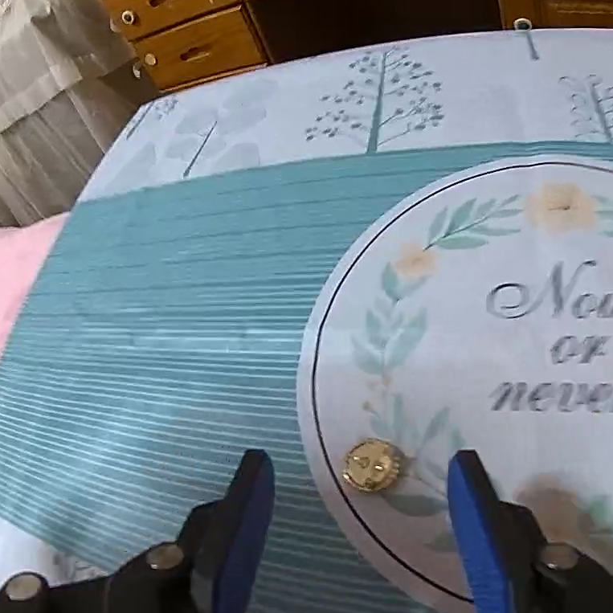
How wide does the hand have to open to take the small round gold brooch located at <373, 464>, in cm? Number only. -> 2.1
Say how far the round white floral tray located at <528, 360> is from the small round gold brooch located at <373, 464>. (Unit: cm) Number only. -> 6.7
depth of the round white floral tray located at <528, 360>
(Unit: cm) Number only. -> 17.0
